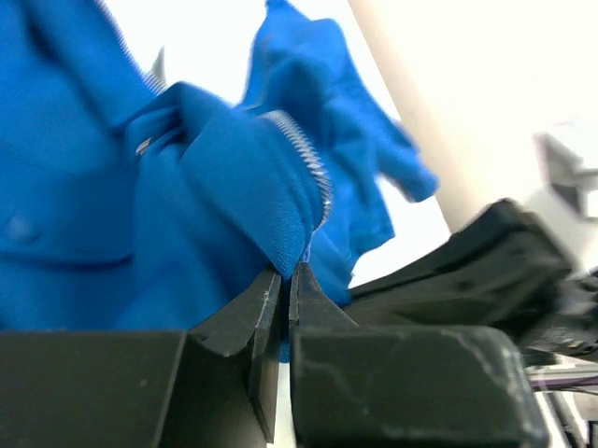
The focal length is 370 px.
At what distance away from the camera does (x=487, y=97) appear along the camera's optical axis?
2.101 ft

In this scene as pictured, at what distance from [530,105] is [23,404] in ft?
2.438

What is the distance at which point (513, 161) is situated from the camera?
25.88 inches

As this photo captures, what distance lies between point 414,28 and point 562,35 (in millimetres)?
233

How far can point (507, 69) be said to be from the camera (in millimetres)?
608

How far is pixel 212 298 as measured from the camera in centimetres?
14.9

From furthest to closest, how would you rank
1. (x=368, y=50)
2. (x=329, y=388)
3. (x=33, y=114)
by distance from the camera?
1. (x=368, y=50)
2. (x=33, y=114)
3. (x=329, y=388)

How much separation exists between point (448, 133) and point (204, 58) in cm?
53.4

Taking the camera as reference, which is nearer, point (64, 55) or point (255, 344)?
point (255, 344)

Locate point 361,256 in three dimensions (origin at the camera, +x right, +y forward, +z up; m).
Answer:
(0.067, 0.409, -0.030)

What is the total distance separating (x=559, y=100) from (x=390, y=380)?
0.723m

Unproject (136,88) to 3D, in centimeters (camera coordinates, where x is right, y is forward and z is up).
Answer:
(-11.7, 25.7, 10.0)

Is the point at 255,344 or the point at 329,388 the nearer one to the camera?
the point at 329,388

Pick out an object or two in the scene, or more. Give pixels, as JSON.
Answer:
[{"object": "zipper teeth", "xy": [313, 168]}]

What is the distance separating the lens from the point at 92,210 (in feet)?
0.748

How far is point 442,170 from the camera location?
2.412 ft

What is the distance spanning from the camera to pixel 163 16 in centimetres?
30.4

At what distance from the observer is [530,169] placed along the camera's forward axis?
646mm
